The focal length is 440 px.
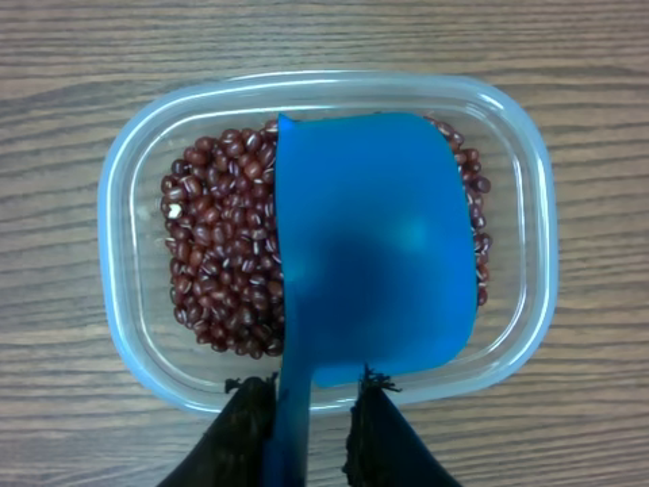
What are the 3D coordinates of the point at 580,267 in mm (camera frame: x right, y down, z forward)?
(139, 13, 238)

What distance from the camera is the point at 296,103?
155mm

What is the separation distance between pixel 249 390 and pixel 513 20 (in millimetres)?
234

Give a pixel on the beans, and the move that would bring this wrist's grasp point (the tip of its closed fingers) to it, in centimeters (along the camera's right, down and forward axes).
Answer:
(217, 264), offset (-4.2, -2.6, 7.9)

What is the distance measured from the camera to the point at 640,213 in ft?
0.79

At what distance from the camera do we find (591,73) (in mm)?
234

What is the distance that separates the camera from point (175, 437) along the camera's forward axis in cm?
22.2

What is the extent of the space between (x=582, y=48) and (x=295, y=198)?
0.698 ft

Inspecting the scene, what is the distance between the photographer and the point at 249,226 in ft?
0.55

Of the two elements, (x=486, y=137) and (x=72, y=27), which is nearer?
(x=486, y=137)

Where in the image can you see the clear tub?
(126,176)

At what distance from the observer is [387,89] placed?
0.506 ft

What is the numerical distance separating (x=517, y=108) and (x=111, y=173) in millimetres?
140

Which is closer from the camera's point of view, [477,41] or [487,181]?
[487,181]

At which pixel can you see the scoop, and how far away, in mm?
(371, 257), 106 mm

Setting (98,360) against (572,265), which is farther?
(572,265)

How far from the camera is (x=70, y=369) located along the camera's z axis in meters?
0.21

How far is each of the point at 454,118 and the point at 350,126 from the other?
70mm

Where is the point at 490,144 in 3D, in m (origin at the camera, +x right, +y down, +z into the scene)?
(0.071, -0.042, 0.187)

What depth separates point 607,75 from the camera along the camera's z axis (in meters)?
0.23
